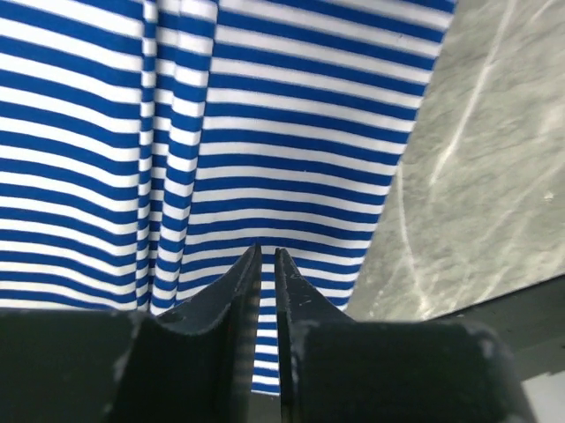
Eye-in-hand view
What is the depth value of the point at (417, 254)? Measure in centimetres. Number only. 19.4
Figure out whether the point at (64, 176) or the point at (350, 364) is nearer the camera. point at (350, 364)
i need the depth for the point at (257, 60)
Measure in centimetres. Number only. 11.5
